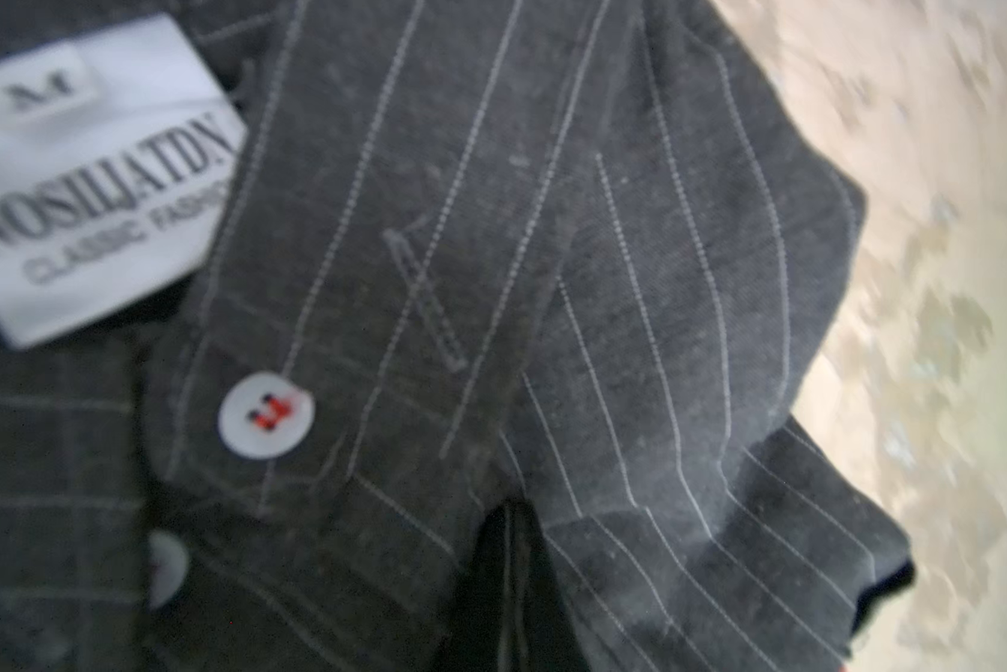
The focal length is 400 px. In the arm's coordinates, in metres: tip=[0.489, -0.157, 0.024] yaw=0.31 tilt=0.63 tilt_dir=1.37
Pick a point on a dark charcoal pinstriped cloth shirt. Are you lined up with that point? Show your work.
Dark charcoal pinstriped cloth shirt: at (582, 325)
Spot straight below the gripper: (510, 532)
Error right in the picture ≈ 0.014 m
Error up in the picture ≈ 0.045 m
Picture right, in the arm's axes = (cos(yaw), sin(yaw)) = (cos(0.31), sin(0.31)) = (0.952, 0.305)
Picture up, in the arm's axes = (-sin(yaw), cos(yaw)) = (-0.305, 0.952)
Move = error right × picture right + error up × picture up = 0.014 × (0.952, 0.305) + 0.045 × (-0.305, 0.952) = (0.000, 0.047) m
Goal = tip + move = (0.489, -0.157) + (0.000, 0.047) = (0.489, -0.110) m
Length of the move = √(0.000² + 0.047²) = 0.047 m
Lined up (within 0.02 m)? 0.047 ≥ 0.02, so no
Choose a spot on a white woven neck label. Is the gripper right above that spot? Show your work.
White woven neck label: at (92, 201)
Spot straight below the gripper: (510, 532)
Error right in the picture ≈ -0.073 m
Error up in the picture ≈ 0.063 m
Picture right, in the arm's axes = (cos(yaw), sin(yaw)) = (cos(0.31), sin(0.31)) = (0.952, 0.305)
Picture up, in the arm's axes = (-sin(yaw), cos(yaw)) = (-0.305, 0.952)
Move = error right × picture right + error up × picture up = -0.073 × (0.952, 0.305) + 0.063 × (-0.305, 0.952) = (-0.089, 0.038) m
Goal = tip + move = (0.489, -0.157) + (-0.089, 0.038) = (0.400, -0.119) m
Length of the move = √((-0.089)² + 0.038²) = 0.097 m
Lined up (within 0.02 m)? 0.097 ≥ 0.02, so no
